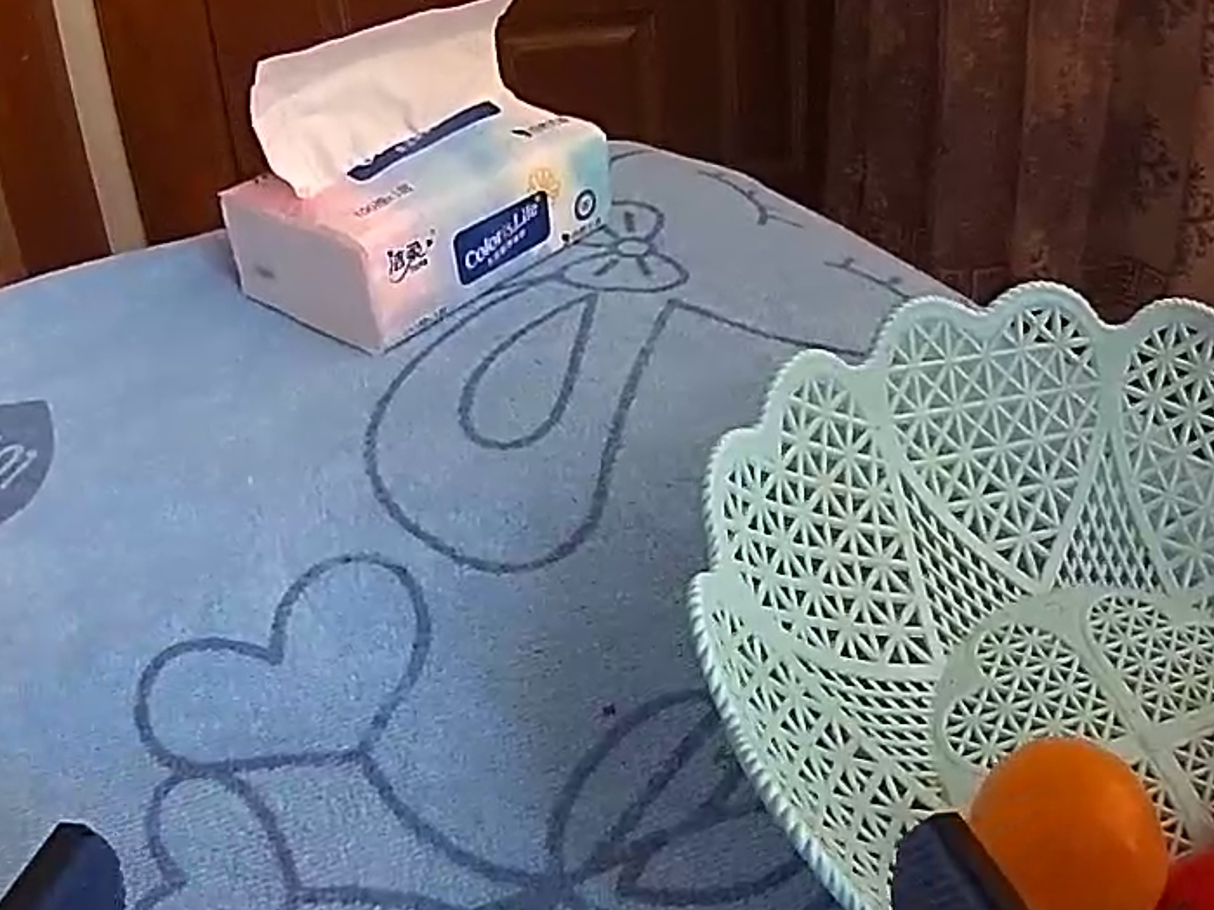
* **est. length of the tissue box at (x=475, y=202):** 152 mm.
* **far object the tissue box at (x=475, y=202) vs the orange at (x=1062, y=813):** The tissue box.
